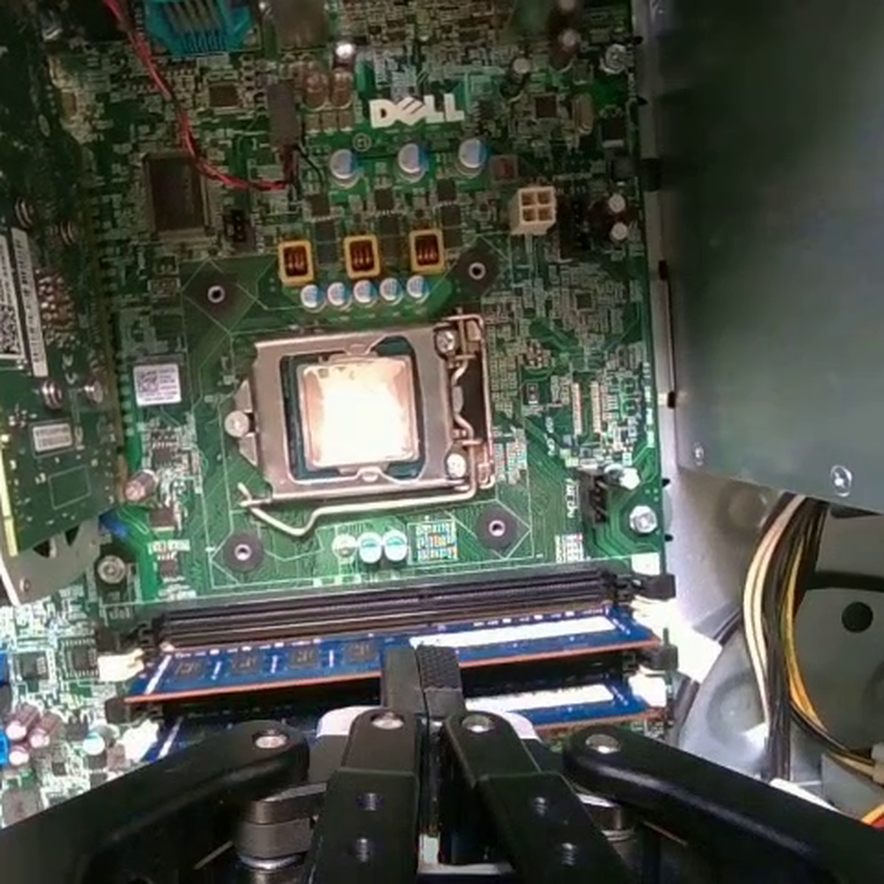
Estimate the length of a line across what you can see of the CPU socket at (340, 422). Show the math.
Real size ≈ 7.3 cm
Edges: (235, 436), (487, 404)
Apparent size = √((487 − 235)² + (436 − 404)²) = 254 px
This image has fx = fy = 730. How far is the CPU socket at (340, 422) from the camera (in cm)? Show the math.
Distance from the camera = focal length × real size ÷ apparent size = 730 × 7.3 ÷ 254 = 21.0 cm
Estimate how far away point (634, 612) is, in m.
0.20
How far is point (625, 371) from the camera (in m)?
0.21
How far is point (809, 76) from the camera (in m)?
0.15
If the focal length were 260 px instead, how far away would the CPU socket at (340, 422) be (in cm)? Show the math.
Distance from the camera = focal length × real size ÷ apparent size = 260 × 7.3 ÷ 254 = 7.5 cm
